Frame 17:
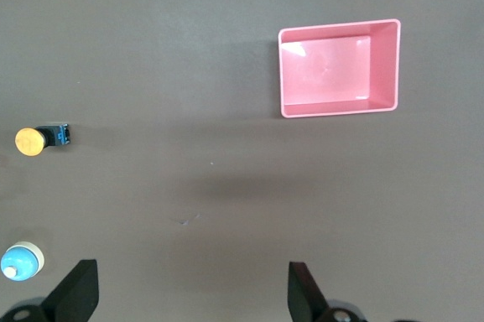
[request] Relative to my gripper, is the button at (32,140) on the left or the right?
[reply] left
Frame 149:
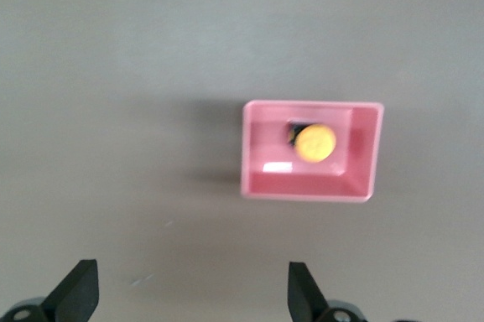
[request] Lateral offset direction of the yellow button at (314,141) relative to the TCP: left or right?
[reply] right
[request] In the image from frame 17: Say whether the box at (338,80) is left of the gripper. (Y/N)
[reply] N
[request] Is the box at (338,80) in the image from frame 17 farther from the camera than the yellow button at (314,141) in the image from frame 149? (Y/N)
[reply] Y
